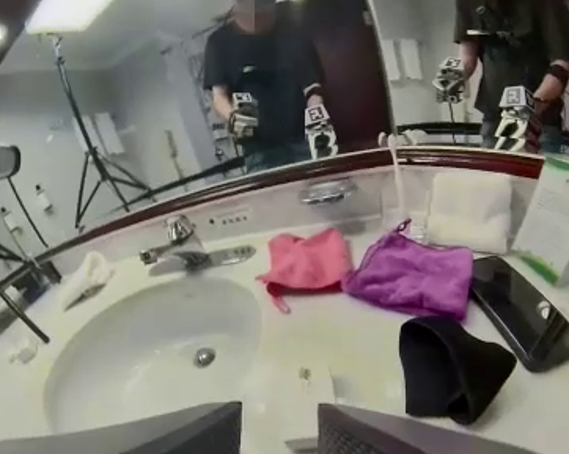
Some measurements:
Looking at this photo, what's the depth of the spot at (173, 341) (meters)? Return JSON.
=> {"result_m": 0.458}
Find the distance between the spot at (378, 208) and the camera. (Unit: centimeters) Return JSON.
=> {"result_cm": 48.3}
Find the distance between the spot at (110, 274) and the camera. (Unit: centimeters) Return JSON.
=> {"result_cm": 57.6}
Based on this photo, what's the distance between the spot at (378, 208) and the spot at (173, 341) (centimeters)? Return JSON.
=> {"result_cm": 53.3}
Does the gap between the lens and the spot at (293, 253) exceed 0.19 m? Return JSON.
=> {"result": true}
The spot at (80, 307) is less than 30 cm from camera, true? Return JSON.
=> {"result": false}
